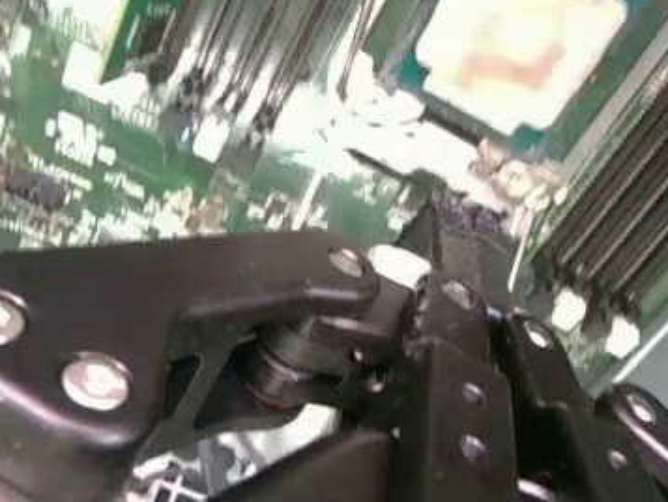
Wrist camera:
Question: Distance of the surface at x=279, y=201 from the lens? Spell it out.
Answer: Twenty-three centimetres.

Question: closer one? the surface at x=188, y=150 / the surface at x=128, y=87
Answer: The surface at x=128, y=87.

Question: Report the depth value at the surface at x=502, y=210. Spell it out.
Answer: Twenty-two centimetres.

Question: Tell me the distance from the viewpoint to the surface at x=586, y=296. Spell it out.
Answer: Twenty-two centimetres.

Question: What's the distance to the surface at x=176, y=163 from the camera position? Spell it out.
Answer: Twenty-two centimetres.

